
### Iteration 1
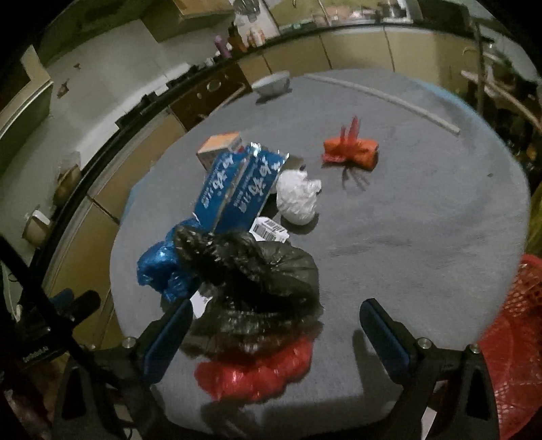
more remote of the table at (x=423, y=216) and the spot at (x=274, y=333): the table at (x=423, y=216)
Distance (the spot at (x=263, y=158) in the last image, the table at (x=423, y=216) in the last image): 16 cm
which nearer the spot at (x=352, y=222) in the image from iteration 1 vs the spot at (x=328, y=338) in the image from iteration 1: the spot at (x=328, y=338) in the image from iteration 1

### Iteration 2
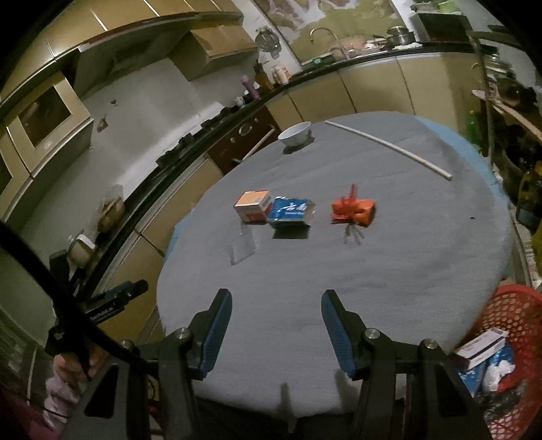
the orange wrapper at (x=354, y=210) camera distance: 29 cm
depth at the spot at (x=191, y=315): 36 cm

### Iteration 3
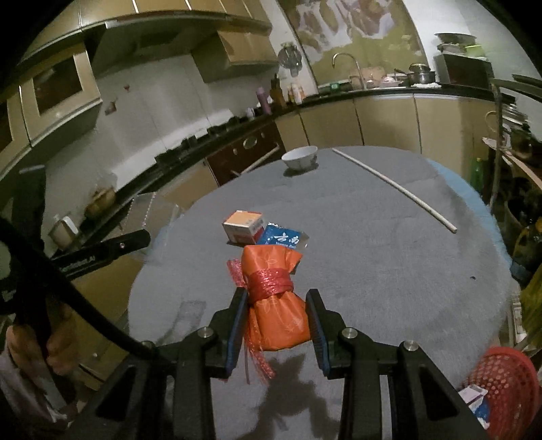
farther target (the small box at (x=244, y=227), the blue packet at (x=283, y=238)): the small box
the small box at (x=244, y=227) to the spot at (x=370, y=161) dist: 42 cm

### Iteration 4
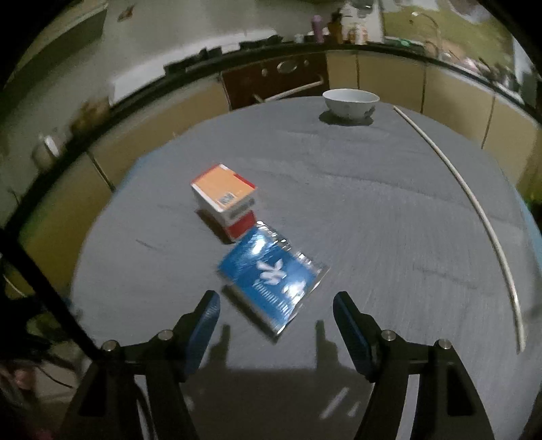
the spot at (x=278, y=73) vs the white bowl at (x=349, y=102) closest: the white bowl at (x=349, y=102)
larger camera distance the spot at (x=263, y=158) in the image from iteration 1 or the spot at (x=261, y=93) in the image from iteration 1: the spot at (x=261, y=93) in the image from iteration 1
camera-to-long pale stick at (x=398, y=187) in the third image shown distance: 38 cm
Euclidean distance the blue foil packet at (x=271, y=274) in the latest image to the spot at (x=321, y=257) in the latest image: 6 cm
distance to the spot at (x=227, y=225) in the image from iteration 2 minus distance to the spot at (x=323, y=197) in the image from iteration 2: 13 cm
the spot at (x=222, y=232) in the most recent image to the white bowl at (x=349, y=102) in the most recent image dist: 32 cm
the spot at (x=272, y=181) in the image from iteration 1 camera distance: 19 cm
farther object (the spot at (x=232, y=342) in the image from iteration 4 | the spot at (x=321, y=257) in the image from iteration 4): the spot at (x=321, y=257) in the image from iteration 4
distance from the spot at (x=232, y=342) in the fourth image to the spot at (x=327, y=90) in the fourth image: 107 cm
